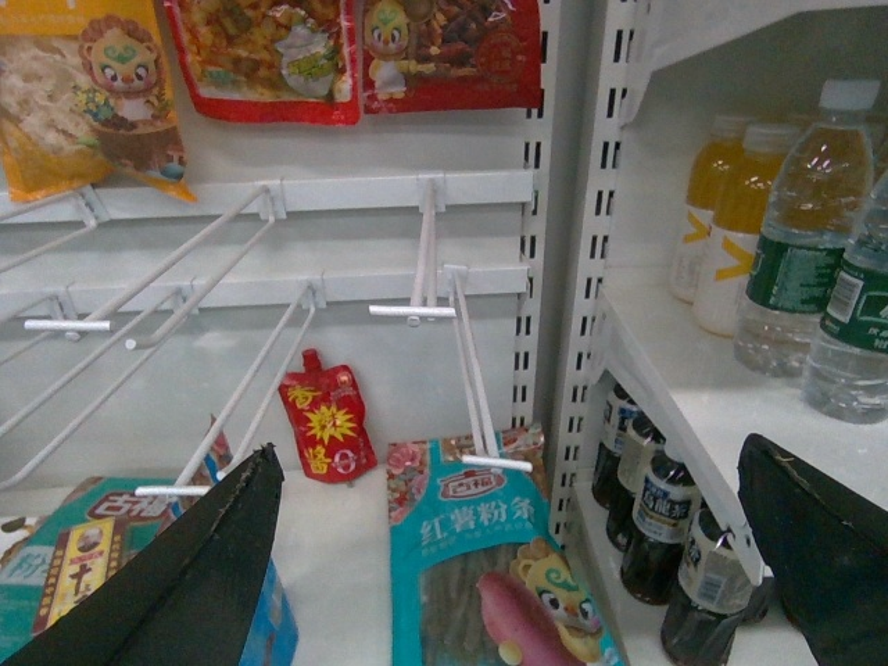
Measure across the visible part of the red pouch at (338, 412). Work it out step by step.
True size ~ 8.8 cm
Edges: (294, 426), (364, 404)
Apparent size = sqrt((364 - 294)**2 + (426 - 404)**2) = 73 px
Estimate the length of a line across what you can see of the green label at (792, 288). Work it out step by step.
True size ~ 5.0 cm
Edges: (789, 311), (798, 246)
Apparent size = sqrt((798 - 789)**2 + (311 - 246)**2) = 66 px
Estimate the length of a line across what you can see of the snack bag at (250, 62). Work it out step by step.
True size ~ 14.1 cm
Edges: (181, 62), (355, 62)
Apparent size = 355 - 181 = 174 px
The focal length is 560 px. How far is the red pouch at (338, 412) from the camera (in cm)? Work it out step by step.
Distance = focal length * true size / apparent size = 560 * 8.8 / 73 = 67.5 cm
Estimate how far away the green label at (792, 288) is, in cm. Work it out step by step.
Distance = focal length * true size / apparent size = 560 * 5.0 / 66 = 42.4 cm
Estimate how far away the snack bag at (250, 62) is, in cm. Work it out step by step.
Distance = focal length * true size / apparent size = 560 * 14.1 / 174 = 45.4 cm
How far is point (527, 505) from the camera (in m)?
0.596
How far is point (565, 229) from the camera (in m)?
0.626
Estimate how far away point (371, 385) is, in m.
0.673
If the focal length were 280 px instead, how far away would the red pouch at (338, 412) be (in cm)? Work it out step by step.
Distance = focal length * true size / apparent size = 280 * 8.8 / 73 = 33.8 cm
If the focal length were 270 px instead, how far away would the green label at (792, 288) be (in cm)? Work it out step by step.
Distance = focal length * true size / apparent size = 270 * 5.0 / 66 = 20.5 cm
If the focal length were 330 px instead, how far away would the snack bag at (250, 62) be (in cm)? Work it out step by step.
Distance = focal length * true size / apparent size = 330 * 14.1 / 174 = 26.7 cm
